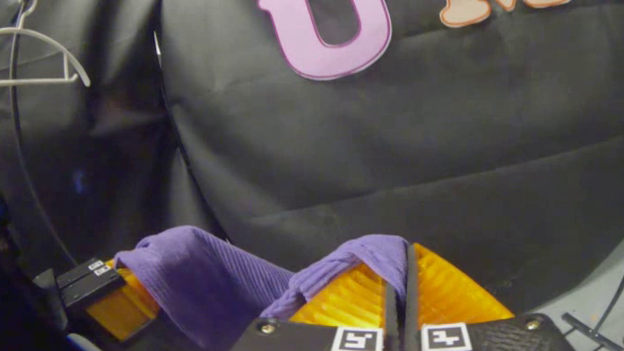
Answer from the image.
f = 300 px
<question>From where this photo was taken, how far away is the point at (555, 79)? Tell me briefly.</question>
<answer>About 393 millimeters from the camera.</answer>
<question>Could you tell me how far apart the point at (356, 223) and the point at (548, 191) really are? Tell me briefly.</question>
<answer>roughly 466 millimeters</answer>
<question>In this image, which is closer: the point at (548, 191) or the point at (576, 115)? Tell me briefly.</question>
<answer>I'd say the point at (576, 115).</answer>
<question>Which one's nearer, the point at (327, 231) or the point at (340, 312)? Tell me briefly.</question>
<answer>The point at (340, 312) is closer.</answer>
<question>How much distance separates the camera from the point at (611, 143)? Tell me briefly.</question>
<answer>Its depth is about 382 millimeters.</answer>
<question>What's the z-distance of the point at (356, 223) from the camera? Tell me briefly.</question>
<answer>It's roughly 669 millimeters from the lens.</answer>
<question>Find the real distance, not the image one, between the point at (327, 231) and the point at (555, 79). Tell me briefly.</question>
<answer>About 657 millimeters.</answer>
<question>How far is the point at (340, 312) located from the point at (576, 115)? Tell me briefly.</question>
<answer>Best guess: 652 millimeters.</answer>
